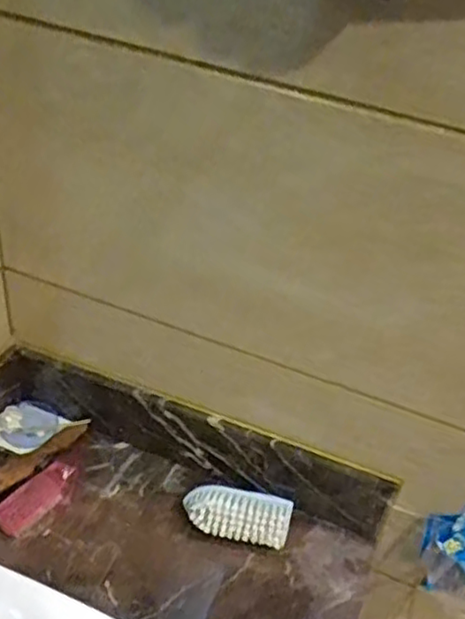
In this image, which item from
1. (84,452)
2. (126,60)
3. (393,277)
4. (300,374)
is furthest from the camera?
(84,452)

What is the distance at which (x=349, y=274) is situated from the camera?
2.308 ft

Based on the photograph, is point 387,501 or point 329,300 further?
point 387,501

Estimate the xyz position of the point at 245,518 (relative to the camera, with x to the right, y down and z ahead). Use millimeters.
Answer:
(15, 250, 802)

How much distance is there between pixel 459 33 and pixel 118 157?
1.114 feet

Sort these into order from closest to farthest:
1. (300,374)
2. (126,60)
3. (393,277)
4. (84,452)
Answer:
(126,60), (393,277), (300,374), (84,452)

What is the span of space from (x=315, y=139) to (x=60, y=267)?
1.137ft

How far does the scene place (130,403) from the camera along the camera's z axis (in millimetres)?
868

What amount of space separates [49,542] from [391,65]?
63.7 cm

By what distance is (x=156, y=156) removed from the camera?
684 millimetres

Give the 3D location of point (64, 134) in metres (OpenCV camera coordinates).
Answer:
(-0.173, -0.181, 0.698)

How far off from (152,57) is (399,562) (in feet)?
2.31

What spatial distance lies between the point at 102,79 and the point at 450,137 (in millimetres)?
319

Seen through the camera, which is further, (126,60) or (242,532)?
(242,532)

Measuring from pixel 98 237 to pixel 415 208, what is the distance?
0.35m

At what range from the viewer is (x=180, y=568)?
2.591ft

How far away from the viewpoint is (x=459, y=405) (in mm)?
727

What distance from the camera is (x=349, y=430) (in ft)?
2.57

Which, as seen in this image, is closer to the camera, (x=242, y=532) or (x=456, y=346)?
(x=456, y=346)

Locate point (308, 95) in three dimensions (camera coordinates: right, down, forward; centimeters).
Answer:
(6.4, -18.0, 57.6)

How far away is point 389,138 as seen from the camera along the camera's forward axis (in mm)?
594

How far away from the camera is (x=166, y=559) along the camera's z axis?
79.7 centimetres

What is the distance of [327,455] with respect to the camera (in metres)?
0.82
